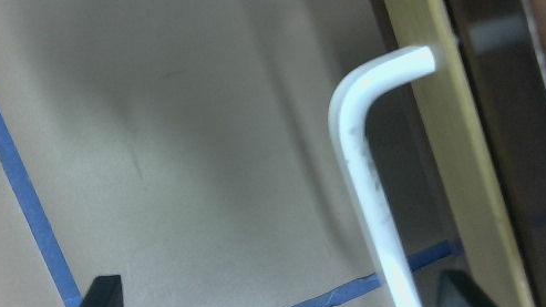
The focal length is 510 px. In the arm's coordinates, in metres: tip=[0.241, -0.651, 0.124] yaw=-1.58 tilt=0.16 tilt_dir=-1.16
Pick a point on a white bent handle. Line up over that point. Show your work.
White bent handle: pixel (394, 69)
Where the gripper would land: (227, 192)
Gap right in the image ≈ 0.029 m
Gap up in the image ≈ 0.065 m
Image right, in the arm's axes = (cos(yaw), sin(yaw)) = (cos(-1.58), sin(-1.58)) = (-0.009, -1.000)
Image up, in the arm's axes = (-sin(yaw), cos(yaw)) = (1.000, -0.009)
Move = gap right × image right + gap up × image up = 0.029 × (-0.009, -1.000) + 0.065 × (1.000, -0.009) = (0.065, -0.030) m
Target = tip + move = (0.241, -0.651) + (0.065, -0.030) = (0.306, -0.681) m
Distance to move = √(0.065² + (-0.030)²) = 0.072 m
Already lined up (within 0.02 m)? 0.072 ≥ 0.02, so no
